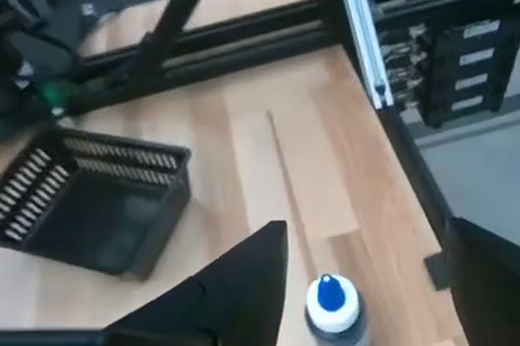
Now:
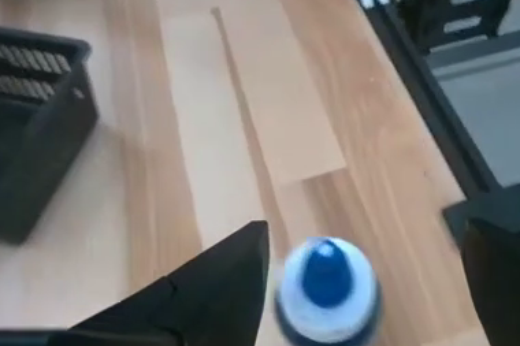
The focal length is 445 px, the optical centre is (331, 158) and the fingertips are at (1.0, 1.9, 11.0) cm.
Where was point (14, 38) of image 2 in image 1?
[142, 146]
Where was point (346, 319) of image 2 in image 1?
[342, 317]
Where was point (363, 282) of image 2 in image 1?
[351, 295]
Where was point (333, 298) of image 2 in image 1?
[335, 306]
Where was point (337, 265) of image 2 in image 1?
[336, 286]
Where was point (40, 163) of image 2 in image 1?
[161, 228]
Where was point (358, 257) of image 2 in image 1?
[349, 283]
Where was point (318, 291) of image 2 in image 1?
[325, 303]
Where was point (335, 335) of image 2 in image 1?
[337, 326]
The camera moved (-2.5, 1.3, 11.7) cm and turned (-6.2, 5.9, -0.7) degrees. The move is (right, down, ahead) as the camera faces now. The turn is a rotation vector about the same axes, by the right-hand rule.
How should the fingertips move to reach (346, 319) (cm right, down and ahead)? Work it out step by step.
Match in image 1: (342, 317)
Lens distortion: small
With the camera's turn undone = (342, 317) rotated by (6.2, -5.9, 0.7) degrees = (295, 265)
Shift in y = 265 - 319 = -54 px
Pixels from centre = 265 - 158 = 107 px
Depth = (focal length × move down - pixels from centre × move ahead) / shift = (445 × 1.3 - 107 × 11.7) / (-54) = (578.5 - 1251.9) / (-54) = -673.4 / (-54) = 12.5 cm
Right of the camera = (x - centre x) × depth / focal length = (346 - 331) × 12.5 / 445 = 0.4 cm
Down from the camera = (y - centre y) × depth / focal length = (319 - 158) × 12.5 / 445 = 4.5 cm
From the fingertips = (right, down, depth) - fingertips = (0.4, 4.5, 12.5) - (1.0, 1.9, 11.0) = (-0.6, 2.6, 1.5) cm
Between the fingers? no
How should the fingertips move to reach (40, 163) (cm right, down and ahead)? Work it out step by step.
Match in image 1: (161, 228)
Lens distortion: small
With the camera's turn undone = (161, 228) rotated by (6.2, -5.9, 0.7) degrees = (108, 179)
Shift in x = 108 - 40 = 68 px
Pixels from centre = 108 - 331 = -223 px
Depth = (focal length × move right - pixels from centre × move ahead) / shift = (445 × (-2.5) - (-223) × 11.7) / 68 = (-1112.5 - (-2609.1)) / 68 = 1496.6 / 68 = 22.0 cm
Right of the camera ≈ -14.5 cm
Down from the camera ≈ 0.2 cm
From the fingertips = (right, down, depth) - fingertips = (-14.5, 0.2, 22.0) - (1.0, 1.9, 11.0) = (-15.5, -1.7, 11.0) cm
Between the fingers? no
